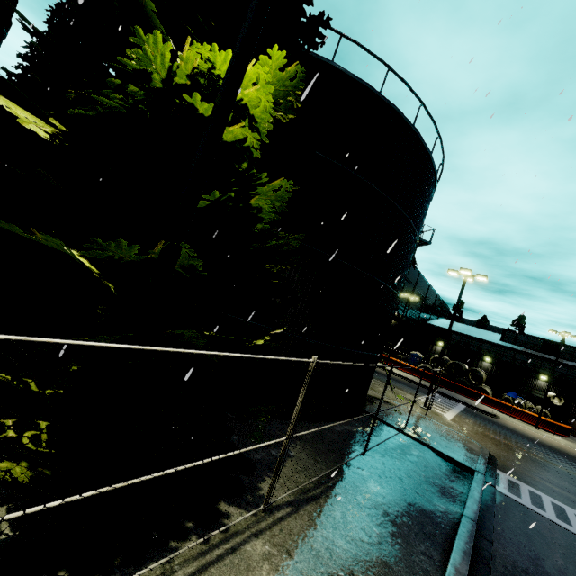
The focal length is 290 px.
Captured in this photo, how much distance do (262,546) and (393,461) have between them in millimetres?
6703

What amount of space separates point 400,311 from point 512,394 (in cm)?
1626

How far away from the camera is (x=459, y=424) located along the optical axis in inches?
770

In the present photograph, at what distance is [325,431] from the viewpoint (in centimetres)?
1041

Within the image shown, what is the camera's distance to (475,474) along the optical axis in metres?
10.8

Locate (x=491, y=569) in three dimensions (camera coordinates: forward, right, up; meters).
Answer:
(6.41, 4.54, -6.26)

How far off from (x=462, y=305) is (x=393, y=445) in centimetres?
6627

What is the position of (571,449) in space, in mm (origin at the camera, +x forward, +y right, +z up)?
(24766, 24417, -13892)

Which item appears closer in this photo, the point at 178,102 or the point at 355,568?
the point at 178,102

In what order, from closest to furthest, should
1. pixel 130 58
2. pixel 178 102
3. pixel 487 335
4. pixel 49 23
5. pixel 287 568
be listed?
pixel 178 102 → pixel 287 568 → pixel 130 58 → pixel 49 23 → pixel 487 335

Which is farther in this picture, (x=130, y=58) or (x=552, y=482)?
(x=552, y=482)

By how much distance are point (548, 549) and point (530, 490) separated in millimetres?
5051

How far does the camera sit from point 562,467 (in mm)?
17562

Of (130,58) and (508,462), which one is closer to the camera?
(130,58)

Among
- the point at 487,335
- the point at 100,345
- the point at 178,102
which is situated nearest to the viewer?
the point at 100,345

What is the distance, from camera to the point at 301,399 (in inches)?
225

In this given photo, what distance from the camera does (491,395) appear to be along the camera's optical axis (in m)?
33.5

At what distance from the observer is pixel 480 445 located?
1506 centimetres

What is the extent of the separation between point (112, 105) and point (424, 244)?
2064 centimetres

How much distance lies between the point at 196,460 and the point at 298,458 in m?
2.92

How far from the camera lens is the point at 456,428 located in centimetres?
1781

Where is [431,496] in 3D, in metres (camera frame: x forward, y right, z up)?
(8.96, 4.47, -6.48)

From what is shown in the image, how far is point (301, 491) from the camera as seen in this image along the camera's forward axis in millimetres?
6613
